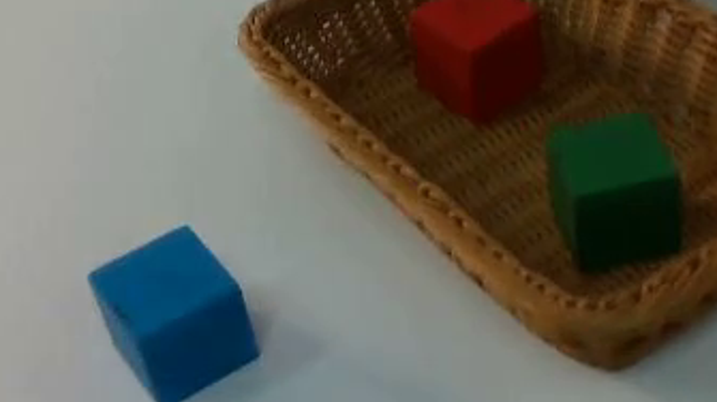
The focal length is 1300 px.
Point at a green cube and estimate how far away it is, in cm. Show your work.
Location: (611, 167)
Edge pixels: (602, 121), (629, 261)
Apparent size = √((629 − 602)² + (261 − 121)²) = 143 px
Real size ≈ 6.6 cm
Depth = focal length × real size / apparent size = 1300 × 6.6 / 143 = 60.0 cm
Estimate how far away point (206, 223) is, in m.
0.657
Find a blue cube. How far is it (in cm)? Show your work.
Location: (174, 308)
Edge pixels: (138, 248), (215, 382)
Apparent size = √((215 − 138)² + (382 − 248)²) = 155 px
Real size ≈ 6.8 cm
Depth = focal length × real size / apparent size = 1300 × 6.8 / 155 = 57.0 cm
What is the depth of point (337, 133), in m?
0.607
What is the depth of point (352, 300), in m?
0.612
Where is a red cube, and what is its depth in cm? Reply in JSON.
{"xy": [478, 35], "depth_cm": 65.6}
